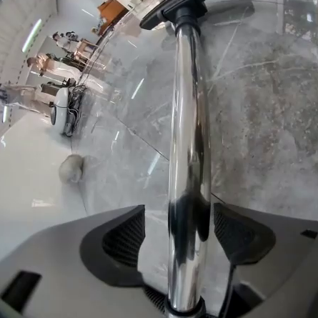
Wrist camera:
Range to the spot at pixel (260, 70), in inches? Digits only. 2.6
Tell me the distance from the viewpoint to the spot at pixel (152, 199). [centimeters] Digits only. 16.1
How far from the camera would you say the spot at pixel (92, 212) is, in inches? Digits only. 13.6
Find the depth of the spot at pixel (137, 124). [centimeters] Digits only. 19.6
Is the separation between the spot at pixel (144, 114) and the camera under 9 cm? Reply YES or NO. NO
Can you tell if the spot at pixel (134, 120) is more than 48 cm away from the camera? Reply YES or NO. NO
